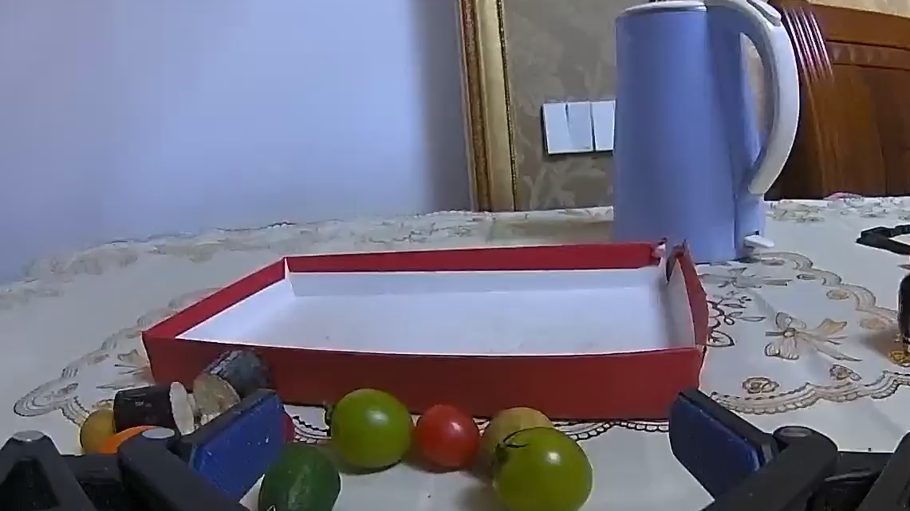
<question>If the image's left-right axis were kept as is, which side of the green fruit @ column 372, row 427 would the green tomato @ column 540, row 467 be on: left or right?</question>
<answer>right</answer>
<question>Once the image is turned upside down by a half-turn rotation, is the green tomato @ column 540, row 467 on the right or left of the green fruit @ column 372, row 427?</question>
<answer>left</answer>
